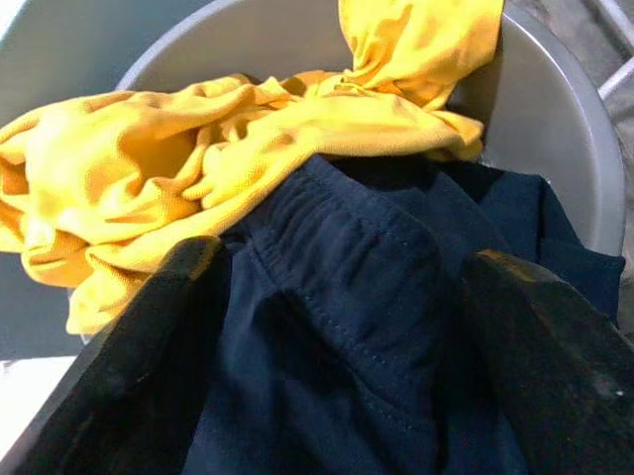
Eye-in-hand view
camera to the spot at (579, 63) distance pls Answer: about 21.8 cm
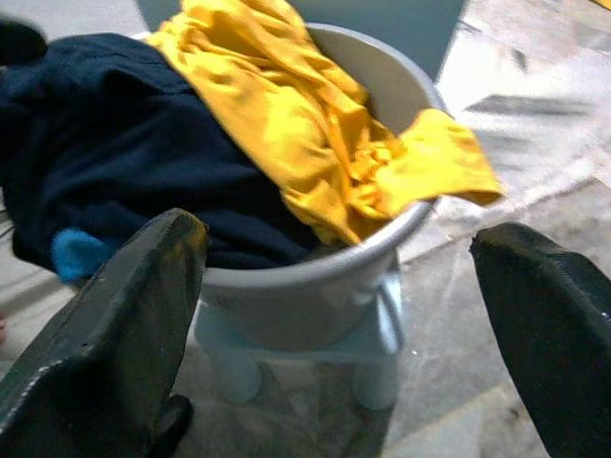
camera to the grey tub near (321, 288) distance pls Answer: about 28.9 cm
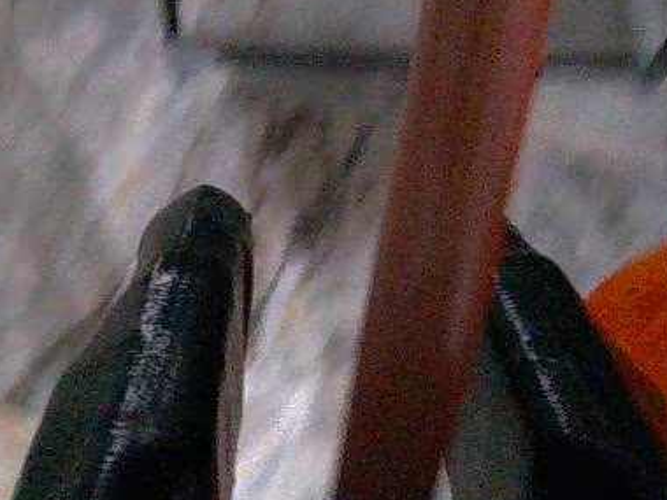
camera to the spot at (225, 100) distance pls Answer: about 81.1 cm
